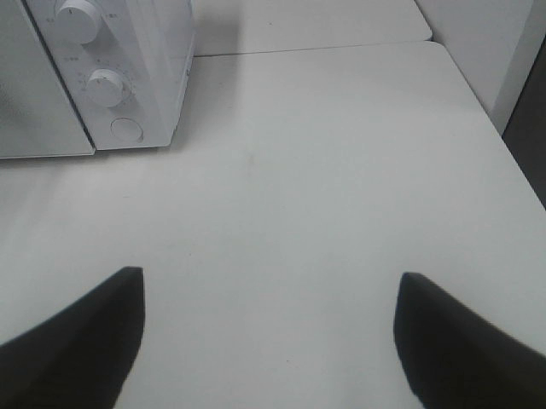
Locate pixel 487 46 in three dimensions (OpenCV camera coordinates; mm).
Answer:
(273, -182, 550)

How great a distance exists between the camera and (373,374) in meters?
0.336

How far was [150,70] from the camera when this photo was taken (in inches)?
18.06

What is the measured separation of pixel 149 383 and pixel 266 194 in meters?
0.221

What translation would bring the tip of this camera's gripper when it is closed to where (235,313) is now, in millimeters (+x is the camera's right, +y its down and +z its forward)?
(-33, 80, 260)

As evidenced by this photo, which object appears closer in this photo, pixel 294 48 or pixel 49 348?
pixel 49 348

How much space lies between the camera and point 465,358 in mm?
90

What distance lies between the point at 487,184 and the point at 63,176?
0.491 meters

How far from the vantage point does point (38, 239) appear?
0.459 metres

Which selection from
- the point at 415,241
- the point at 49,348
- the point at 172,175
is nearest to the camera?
the point at 49,348

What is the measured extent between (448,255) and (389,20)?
1.579 feet

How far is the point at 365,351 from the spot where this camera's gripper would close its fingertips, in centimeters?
26.1

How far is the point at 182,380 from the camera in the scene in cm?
34.4

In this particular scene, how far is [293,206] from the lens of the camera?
1.519ft

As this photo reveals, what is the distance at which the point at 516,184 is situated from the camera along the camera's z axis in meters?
0.464

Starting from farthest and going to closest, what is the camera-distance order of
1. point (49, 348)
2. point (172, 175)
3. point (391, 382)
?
point (172, 175) > point (391, 382) > point (49, 348)

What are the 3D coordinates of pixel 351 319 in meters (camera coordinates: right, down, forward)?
(0.067, 0.112, 0.369)

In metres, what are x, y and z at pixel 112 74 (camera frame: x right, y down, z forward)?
(-0.168, -0.119, 0.447)

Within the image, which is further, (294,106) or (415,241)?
(294,106)

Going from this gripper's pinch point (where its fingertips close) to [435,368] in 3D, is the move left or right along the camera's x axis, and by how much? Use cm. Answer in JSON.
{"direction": "right", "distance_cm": 3.8}

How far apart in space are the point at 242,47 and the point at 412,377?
2.195 ft

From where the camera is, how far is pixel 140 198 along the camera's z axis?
48.8cm

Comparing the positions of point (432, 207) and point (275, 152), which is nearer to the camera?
point (432, 207)

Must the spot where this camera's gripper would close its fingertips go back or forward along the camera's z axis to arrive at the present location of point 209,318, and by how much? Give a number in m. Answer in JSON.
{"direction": "forward", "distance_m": 0.259}

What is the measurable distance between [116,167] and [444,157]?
39.5 cm

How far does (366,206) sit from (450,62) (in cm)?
31.7

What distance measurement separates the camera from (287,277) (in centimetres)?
40.2
